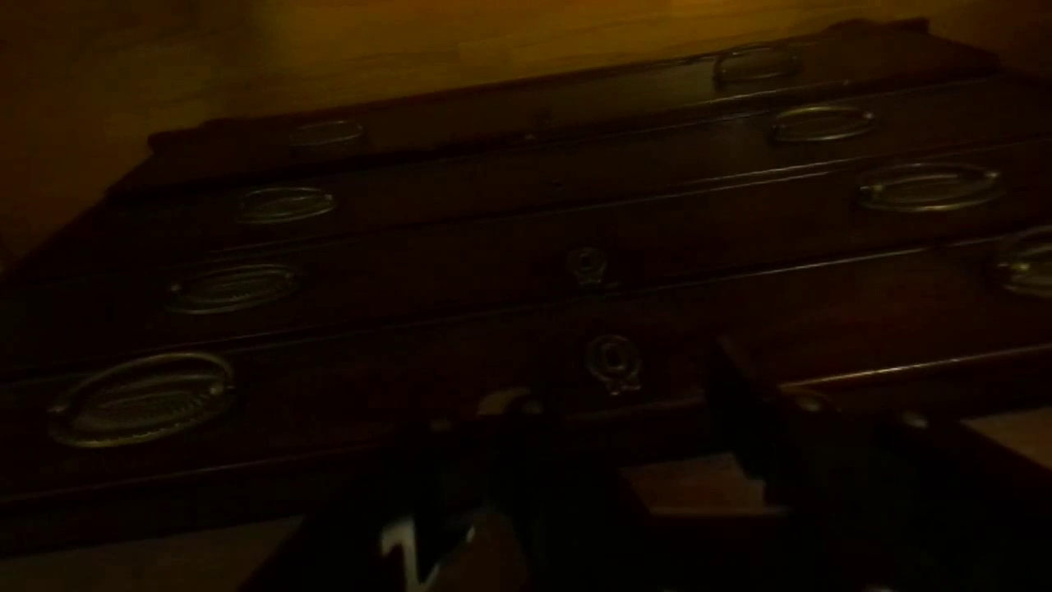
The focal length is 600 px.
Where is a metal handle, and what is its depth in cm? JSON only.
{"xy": [816, 122], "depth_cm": 57.2}
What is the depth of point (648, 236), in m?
0.422
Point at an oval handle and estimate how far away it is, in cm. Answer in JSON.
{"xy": [151, 397], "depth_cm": 33.2}
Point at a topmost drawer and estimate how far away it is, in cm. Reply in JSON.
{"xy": [860, 56], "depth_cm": 72.1}
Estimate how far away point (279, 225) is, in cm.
52.8
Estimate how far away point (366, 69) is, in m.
0.916
